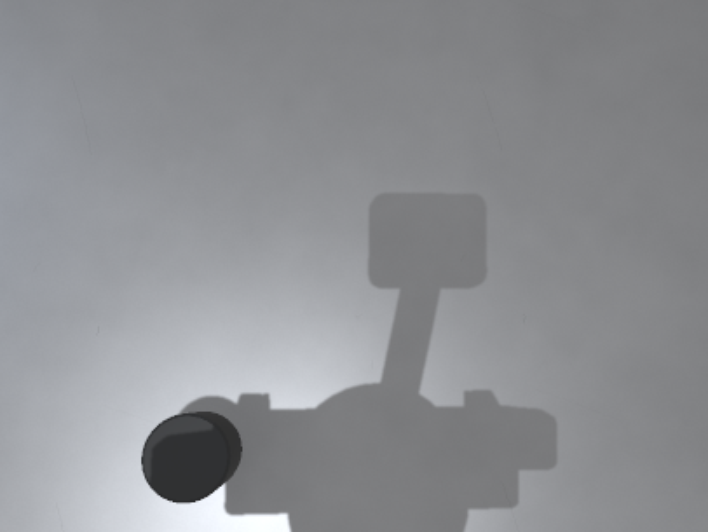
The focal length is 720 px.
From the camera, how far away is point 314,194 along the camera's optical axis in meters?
0.316

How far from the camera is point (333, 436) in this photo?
0.298m

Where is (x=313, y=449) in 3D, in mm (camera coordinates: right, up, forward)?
(-17, -75, 297)

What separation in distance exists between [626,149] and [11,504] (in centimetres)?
30.0

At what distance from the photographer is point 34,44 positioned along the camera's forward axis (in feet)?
1.063

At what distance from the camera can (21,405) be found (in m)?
0.296

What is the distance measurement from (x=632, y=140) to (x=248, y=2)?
0.186 meters

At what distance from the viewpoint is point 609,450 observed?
0.301 meters

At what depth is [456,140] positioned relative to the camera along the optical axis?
1.059 ft

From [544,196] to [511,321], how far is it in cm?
5.9

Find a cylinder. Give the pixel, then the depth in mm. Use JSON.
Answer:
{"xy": [190, 456], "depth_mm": 260}

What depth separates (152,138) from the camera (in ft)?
1.044

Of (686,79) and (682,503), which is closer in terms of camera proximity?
(682,503)

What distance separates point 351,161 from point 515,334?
10.4cm

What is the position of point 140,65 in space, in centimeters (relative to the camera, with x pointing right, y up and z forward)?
(-9.4, 8.8, 32.4)

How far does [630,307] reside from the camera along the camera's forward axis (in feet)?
1.023

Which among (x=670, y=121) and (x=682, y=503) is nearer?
(x=682, y=503)
